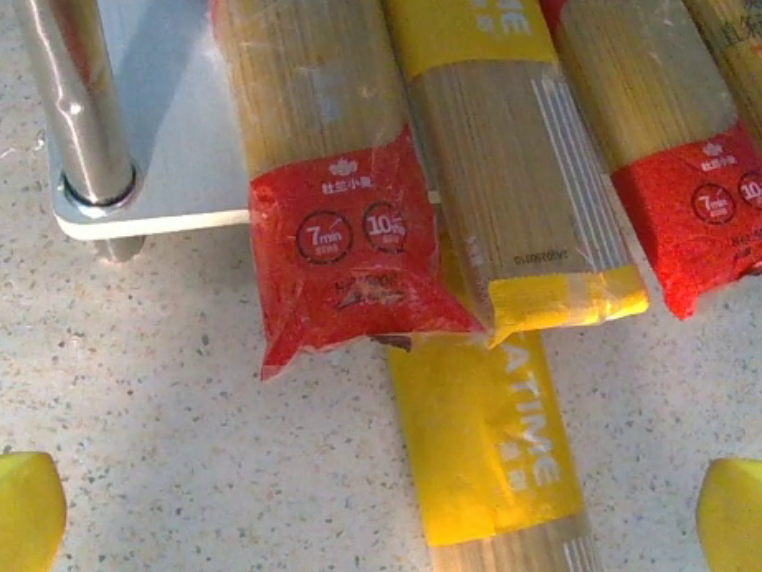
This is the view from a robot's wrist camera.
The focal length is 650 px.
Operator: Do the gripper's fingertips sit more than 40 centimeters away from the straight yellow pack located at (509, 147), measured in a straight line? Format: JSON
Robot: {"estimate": false}
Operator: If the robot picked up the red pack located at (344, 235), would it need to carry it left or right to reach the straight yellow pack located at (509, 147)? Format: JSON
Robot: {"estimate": "right"}
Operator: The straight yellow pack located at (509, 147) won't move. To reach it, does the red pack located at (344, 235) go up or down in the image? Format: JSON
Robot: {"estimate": "up"}
